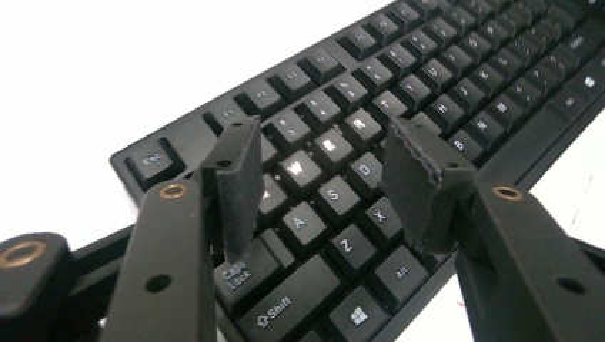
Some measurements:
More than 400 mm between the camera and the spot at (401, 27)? no
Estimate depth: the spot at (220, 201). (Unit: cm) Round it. ~8 cm
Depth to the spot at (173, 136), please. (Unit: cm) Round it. ~14 cm
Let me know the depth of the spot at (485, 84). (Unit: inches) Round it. ~7 in
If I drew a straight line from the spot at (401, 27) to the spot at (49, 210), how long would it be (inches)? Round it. ~8 in
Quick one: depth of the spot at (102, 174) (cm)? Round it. ~14 cm
